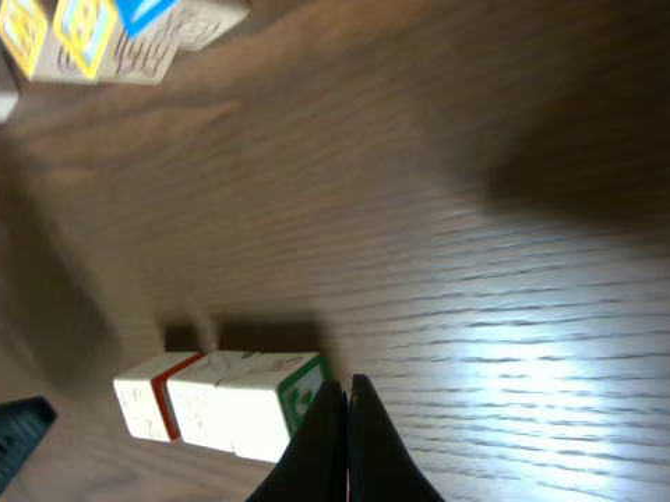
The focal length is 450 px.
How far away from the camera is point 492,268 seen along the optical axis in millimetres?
132

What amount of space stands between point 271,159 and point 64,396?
0.25 metres

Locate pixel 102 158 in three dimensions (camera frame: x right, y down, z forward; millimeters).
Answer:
(-113, -45, 219)

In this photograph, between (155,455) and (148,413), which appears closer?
(148,413)

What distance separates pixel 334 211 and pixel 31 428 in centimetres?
19.7

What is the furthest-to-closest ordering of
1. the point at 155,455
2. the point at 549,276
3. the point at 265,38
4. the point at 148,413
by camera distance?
the point at 155,455 → the point at 148,413 → the point at 265,38 → the point at 549,276

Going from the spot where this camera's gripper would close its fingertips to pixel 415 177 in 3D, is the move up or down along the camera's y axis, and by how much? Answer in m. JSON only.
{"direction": "up", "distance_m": 0.057}

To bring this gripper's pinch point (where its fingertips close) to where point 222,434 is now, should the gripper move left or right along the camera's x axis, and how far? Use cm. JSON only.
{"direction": "left", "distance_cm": 4.3}

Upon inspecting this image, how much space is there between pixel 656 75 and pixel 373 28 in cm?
7.4

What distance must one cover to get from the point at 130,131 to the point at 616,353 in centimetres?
20.4

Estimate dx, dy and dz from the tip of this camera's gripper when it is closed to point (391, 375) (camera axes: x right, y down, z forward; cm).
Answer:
(2.0, 1.0, 6.6)

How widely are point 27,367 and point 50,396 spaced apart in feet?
0.10

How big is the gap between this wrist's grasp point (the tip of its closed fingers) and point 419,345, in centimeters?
6.3

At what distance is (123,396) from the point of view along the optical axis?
20.5 cm

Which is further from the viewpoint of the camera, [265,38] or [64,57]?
[64,57]

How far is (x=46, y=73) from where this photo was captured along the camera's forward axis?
0.612ft

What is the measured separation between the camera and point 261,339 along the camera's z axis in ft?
0.63

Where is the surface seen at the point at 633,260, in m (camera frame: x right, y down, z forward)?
(0.075, 0.002, 0.113)

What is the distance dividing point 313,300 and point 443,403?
0.192 feet

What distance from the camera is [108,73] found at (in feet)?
0.54

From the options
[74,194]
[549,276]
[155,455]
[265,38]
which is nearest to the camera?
[549,276]

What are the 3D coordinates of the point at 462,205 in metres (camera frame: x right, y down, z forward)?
(0.037, -0.013, 0.133)

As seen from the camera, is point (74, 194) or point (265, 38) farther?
point (74, 194)

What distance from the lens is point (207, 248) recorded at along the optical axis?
0.20m

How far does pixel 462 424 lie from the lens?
0.492 feet

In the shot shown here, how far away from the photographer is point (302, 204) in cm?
16.3

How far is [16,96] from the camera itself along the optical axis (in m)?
0.24
